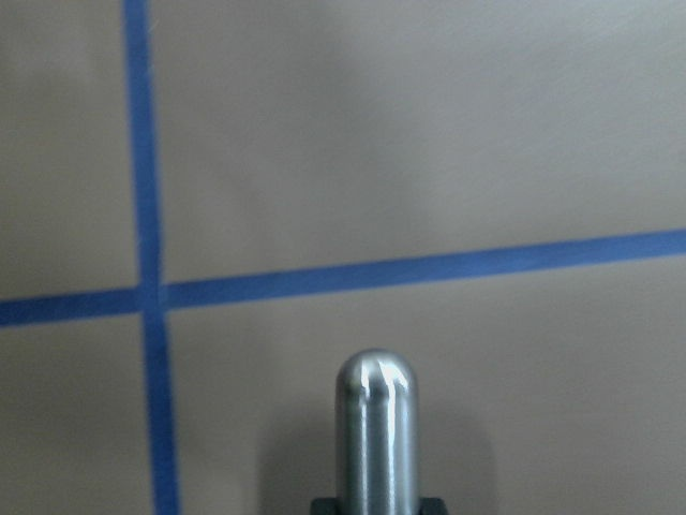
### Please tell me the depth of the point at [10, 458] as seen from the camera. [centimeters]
18.2 centimeters

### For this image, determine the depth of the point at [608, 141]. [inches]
7.5 inches

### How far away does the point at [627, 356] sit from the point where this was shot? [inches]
7.4 inches

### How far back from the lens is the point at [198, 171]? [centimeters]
18.9 centimeters

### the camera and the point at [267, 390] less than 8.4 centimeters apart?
No

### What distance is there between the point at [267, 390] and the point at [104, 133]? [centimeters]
11.5 centimeters

